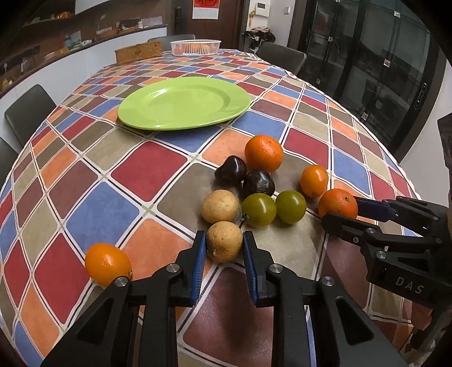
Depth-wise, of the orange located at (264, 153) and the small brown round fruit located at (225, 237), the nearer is the small brown round fruit.
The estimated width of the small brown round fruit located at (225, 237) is 0.023 m.
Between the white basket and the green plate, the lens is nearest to the green plate.
